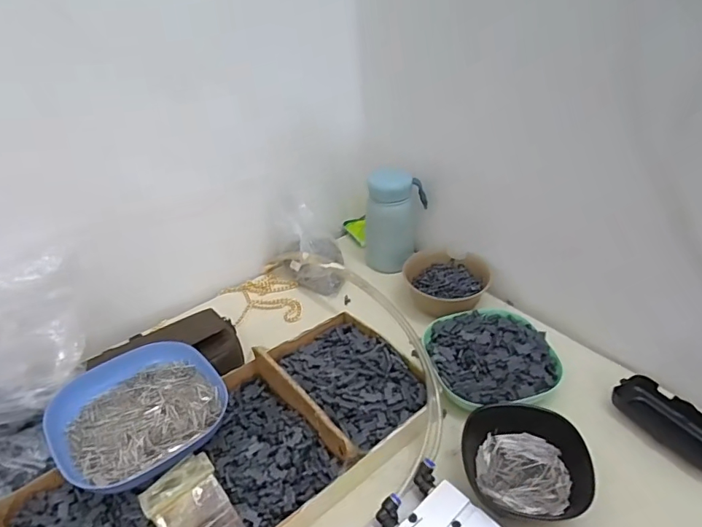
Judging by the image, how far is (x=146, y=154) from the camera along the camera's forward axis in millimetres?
849

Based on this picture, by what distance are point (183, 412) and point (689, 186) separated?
457 millimetres

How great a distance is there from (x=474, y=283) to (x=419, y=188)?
15.7 cm

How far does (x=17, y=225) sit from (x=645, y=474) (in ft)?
3.082

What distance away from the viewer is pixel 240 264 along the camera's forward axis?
2.856 ft

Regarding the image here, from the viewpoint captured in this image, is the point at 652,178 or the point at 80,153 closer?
the point at 652,178

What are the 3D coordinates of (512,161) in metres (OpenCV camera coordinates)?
(0.184, -0.116, 0.533)

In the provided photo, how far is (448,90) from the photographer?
1.887ft

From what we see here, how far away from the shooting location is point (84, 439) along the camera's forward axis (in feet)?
1.427

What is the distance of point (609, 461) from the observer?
45.7cm

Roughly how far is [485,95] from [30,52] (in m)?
0.723

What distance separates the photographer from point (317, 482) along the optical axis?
41.9 cm

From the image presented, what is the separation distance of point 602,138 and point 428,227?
0.323 m

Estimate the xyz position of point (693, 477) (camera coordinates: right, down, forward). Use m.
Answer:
(0.319, 0.199, 0.435)

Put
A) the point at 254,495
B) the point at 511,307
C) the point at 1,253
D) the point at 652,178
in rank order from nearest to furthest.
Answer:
the point at 652,178 → the point at 254,495 → the point at 511,307 → the point at 1,253

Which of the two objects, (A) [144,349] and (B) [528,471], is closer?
(B) [528,471]

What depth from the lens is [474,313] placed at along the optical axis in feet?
1.915

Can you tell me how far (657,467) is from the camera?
450mm

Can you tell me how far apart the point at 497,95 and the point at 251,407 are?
42.7 cm

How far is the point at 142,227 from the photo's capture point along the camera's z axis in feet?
2.885

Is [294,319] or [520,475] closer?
[520,475]

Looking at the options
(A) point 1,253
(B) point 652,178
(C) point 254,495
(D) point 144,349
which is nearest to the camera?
(B) point 652,178

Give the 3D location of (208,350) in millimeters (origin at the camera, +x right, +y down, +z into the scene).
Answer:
(-159, 96, 538)
